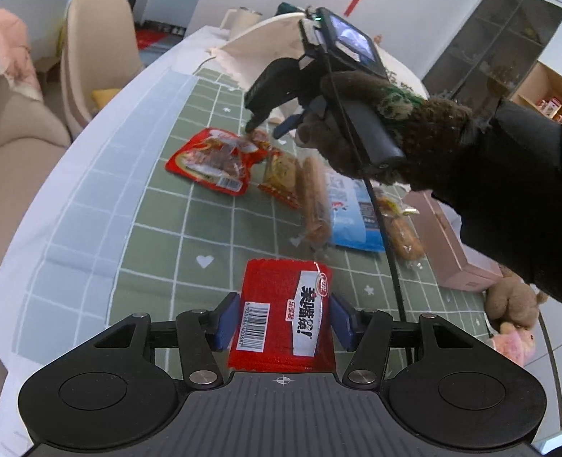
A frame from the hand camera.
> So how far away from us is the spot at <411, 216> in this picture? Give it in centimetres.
Estimated at 47.2 cm.
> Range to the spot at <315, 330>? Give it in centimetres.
Close to 11.0 cm.
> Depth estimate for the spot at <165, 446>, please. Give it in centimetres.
Somewhere near 3.5 cm.
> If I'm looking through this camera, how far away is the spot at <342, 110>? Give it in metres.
That's 0.212 m.
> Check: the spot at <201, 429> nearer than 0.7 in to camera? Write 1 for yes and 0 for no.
0
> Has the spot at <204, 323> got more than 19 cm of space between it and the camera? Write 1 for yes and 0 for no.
0
